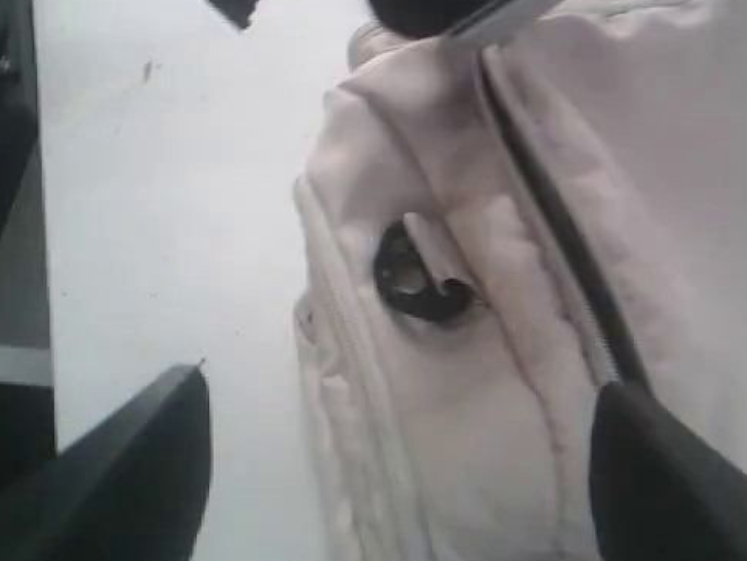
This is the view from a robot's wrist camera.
State the lateral offset of the bag at (657, 196) with respect to the gripper tips. Answer in centimetres.
=> Right 11.0 centimetres
Depth to the bag at (657, 196), please. Answer in centimetres.
=> 32.6 centimetres
